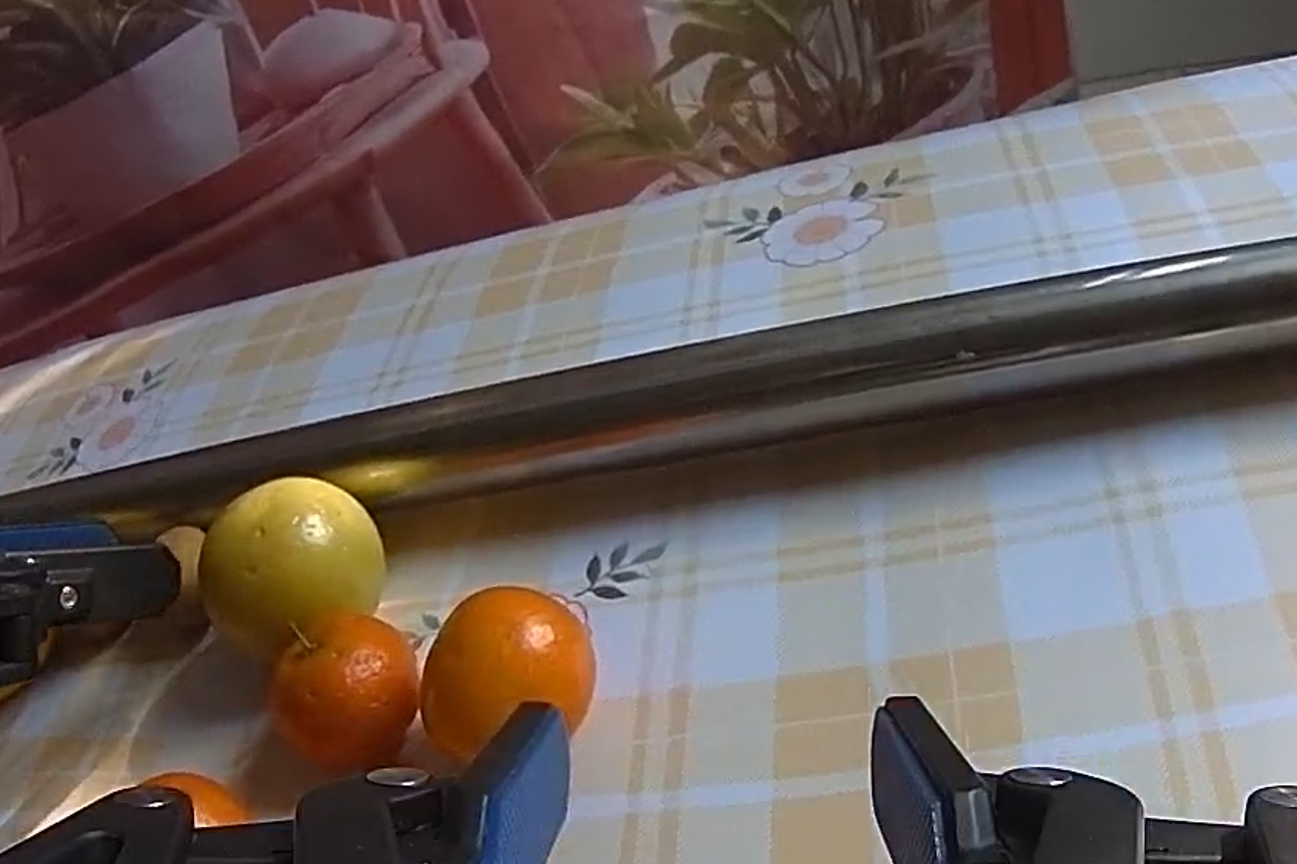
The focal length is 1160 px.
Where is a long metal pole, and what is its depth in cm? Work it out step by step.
Location: (912, 361)
Edges: (974, 291), (993, 402)
Size in the image = √((993 - 974)² + (402 - 291)²) = 113 px
Physical size ≈ 2.6 cm
Distance = focal length · physical size / size in the image = 1160 · 2.6 / 113 = 26.7 cm
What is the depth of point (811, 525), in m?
0.263
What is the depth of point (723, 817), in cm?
21.4
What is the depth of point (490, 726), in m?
0.216
